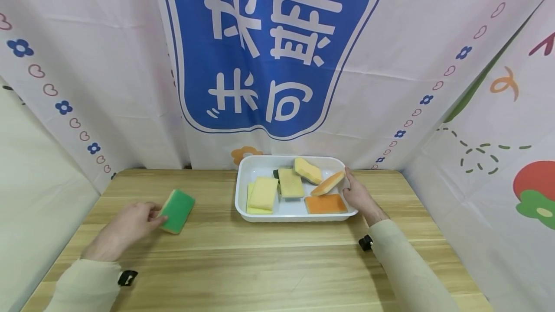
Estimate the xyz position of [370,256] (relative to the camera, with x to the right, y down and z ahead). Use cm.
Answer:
(22.9, 29.6, 55.3)

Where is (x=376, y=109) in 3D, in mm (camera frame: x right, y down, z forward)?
(269, -153, 609)

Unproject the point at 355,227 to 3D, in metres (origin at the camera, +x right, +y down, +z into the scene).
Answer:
(0.209, 0.230, 0.610)

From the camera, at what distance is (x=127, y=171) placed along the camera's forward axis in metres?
0.696

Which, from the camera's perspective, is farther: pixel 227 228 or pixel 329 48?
pixel 227 228

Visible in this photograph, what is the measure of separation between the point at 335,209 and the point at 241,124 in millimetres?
396

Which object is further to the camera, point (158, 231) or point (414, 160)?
point (414, 160)

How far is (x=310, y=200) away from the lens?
65.5cm

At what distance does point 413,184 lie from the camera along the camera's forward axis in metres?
0.779

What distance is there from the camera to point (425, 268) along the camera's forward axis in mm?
423

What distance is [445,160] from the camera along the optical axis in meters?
0.654

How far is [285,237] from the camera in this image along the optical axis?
0.575 meters

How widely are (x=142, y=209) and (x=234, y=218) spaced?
0.235 metres

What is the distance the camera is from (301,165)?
0.672m

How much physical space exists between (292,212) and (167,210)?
337 millimetres

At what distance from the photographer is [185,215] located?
574 millimetres

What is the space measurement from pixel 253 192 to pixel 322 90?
1.237 feet

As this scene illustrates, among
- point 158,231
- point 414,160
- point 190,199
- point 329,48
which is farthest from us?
point 414,160

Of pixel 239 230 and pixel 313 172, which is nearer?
pixel 239 230

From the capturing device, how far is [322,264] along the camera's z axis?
0.527m

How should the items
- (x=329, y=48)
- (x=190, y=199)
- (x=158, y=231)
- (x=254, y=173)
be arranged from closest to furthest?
1. (x=329, y=48)
2. (x=158, y=231)
3. (x=190, y=199)
4. (x=254, y=173)

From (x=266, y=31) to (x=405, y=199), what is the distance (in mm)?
695

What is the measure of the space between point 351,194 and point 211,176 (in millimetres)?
455
